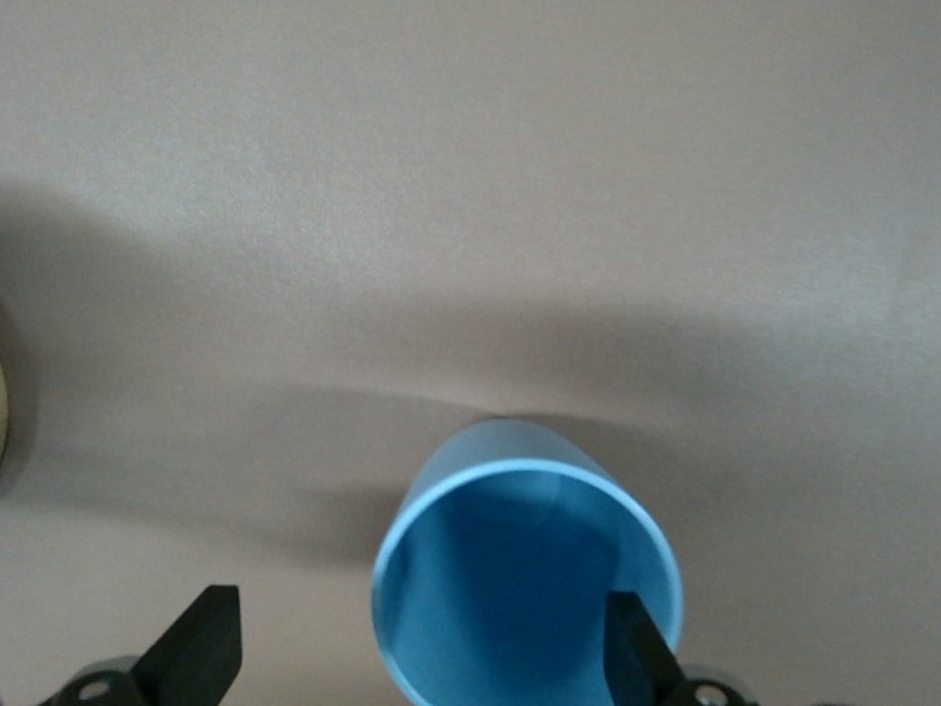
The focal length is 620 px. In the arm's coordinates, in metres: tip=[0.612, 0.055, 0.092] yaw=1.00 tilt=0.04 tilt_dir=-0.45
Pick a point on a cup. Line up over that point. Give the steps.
Cup: at (512, 537)
Spot straight below the gripper: (431, 558)
Offset right in the picture ≈ 0.031 m
Offset up in the picture ≈ -0.010 m (as if seen from straight overhead; perspective puts the point's pixel above the landing spot)
Picture right, in the arm's axes = (cos(yaw), sin(yaw)) = (cos(1.00), sin(1.00)) = (0.540, 0.841)
Picture up, in the arm's axes = (-sin(yaw), cos(yaw)) = (-0.841, 0.540)
Move = offset right × picture right + offset up × picture up = 0.031 × (0.540, 0.841) + (-0.010) × (-0.841, 0.540) = (0.025, 0.021) m
Target = tip + move = (0.612, 0.055) + (0.025, 0.021) = (0.637, 0.076) m
Distance to move = √(0.025² + 0.021²) = 0.033 m
Lined up before the move (within 0.02 m)? 0.033 ≥ 0.02, so no
